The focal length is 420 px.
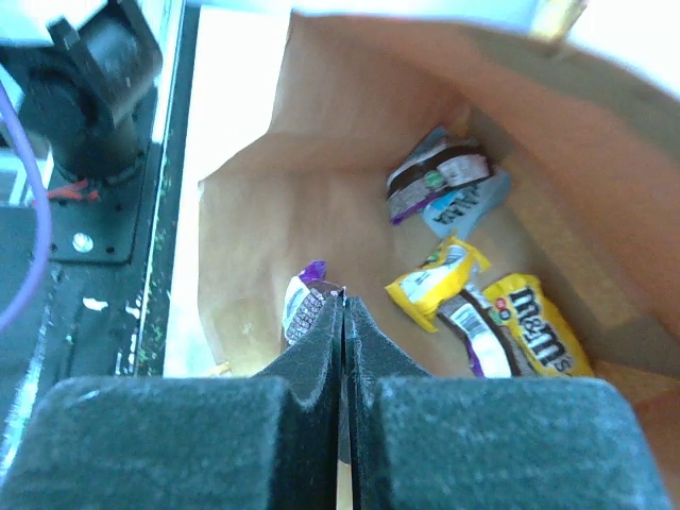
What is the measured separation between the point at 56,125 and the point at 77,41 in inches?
2.69

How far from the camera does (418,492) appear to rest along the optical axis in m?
0.029

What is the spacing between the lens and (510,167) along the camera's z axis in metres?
0.393

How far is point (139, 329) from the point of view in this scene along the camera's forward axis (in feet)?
1.042

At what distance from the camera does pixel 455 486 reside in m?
0.030

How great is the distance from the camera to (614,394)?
0.034m

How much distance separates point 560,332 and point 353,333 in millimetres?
316

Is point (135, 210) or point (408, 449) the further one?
point (135, 210)

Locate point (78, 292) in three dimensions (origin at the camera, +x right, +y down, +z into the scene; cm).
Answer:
(-20.5, 2.4, 31.5)

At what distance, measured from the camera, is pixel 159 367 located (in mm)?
311

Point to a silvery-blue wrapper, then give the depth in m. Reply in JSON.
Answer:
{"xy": [470, 204], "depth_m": 0.412}

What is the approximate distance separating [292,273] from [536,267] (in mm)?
234

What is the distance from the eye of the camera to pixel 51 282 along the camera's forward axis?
12.26 inches

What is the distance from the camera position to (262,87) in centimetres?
46.6

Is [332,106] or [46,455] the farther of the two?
[332,106]

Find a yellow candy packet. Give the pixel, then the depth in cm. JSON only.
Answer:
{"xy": [432, 284], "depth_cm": 35.7}

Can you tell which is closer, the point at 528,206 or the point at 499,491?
the point at 499,491

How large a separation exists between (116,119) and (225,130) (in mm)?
158

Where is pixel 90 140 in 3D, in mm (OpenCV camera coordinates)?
(-186, -87, 300)
